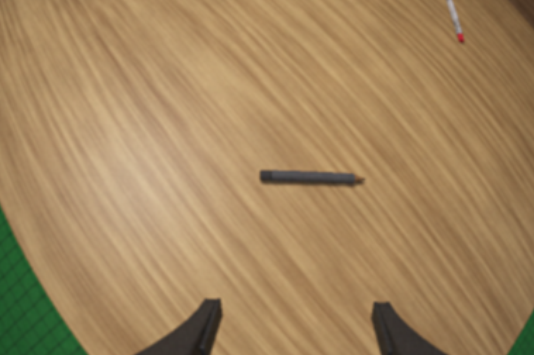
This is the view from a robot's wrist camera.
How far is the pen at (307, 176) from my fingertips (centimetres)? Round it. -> 14
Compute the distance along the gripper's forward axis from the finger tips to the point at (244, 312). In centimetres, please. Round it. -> 7
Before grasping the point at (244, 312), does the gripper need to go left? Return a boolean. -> true
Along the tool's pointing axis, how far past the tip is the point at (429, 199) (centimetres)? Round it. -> 17
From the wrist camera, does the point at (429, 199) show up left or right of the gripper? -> right
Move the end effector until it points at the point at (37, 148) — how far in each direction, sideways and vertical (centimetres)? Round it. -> left: 22, then up: 7
